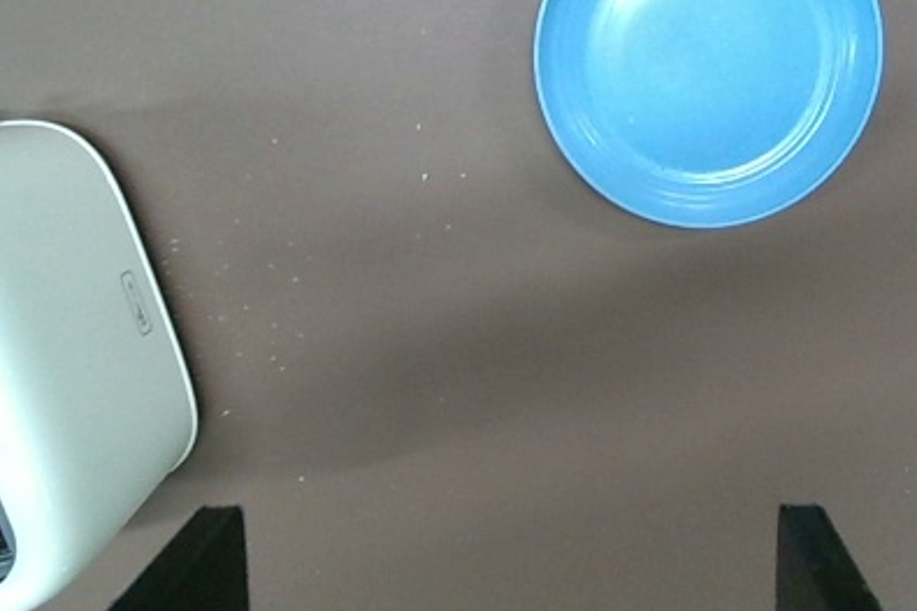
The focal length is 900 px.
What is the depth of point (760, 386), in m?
0.57
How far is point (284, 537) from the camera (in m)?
0.58
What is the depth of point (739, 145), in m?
0.53
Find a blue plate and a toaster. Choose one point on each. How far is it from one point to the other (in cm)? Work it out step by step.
Blue plate: at (711, 33), depth ≈ 52.0 cm
Toaster: at (3, 354), depth ≈ 39.5 cm
Gap across the image ≈ 37.0 cm
Depth gap = 52.0 - 39.5 = 12.5 cm
Distance = √(gap across the image² + depth gap²) = √(37.0² + 12.5²) = 39.1 cm
